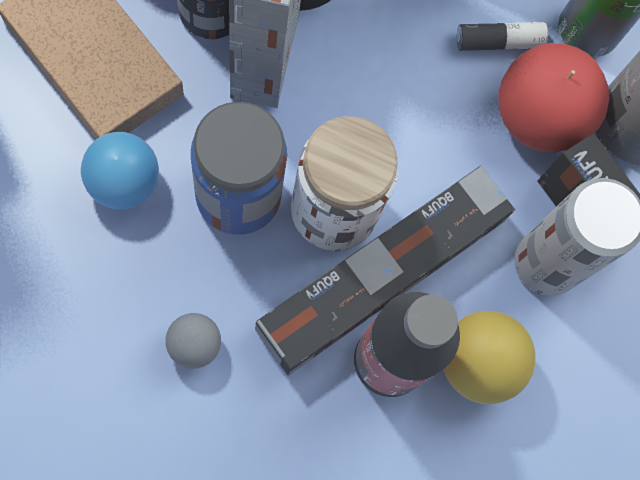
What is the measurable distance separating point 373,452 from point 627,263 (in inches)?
9.77

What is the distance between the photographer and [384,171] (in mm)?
669

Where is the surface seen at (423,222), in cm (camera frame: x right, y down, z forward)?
(7.6, -1.3, 74.8)

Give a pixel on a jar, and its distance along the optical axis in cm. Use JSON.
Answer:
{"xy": [238, 167], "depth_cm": 66.3}

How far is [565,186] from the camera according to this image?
0.764 m

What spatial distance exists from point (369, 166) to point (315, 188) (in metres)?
0.039

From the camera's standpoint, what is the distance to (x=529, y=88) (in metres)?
0.748

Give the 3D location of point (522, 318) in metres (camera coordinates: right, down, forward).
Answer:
(0.154, 0.060, 0.773)

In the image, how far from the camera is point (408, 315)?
595mm

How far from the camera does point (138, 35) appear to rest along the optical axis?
77.8cm

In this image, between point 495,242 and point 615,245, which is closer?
point 615,245

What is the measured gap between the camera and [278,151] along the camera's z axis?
66.9 centimetres

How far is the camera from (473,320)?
715 millimetres

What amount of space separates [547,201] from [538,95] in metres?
0.095

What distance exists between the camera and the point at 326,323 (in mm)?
722

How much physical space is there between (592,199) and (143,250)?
0.328 meters

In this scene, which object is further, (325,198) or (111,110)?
(111,110)

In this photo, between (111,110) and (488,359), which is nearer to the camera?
(488,359)
